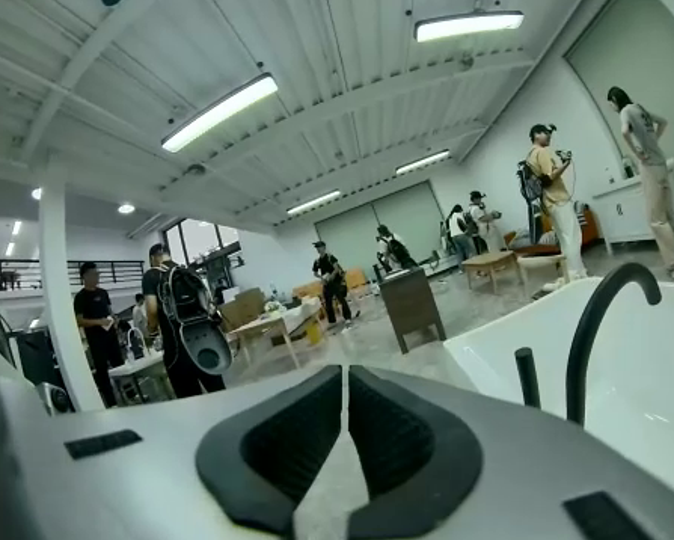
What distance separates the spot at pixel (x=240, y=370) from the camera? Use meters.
Around 3.386 meters.
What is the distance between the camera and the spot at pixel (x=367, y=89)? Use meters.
The camera is 2.168 meters from the spot at pixel (x=367, y=89).
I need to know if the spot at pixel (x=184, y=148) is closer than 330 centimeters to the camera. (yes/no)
yes
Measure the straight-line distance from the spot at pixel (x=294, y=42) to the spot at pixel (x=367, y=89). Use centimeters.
Around 106.7 centimeters, point to point.
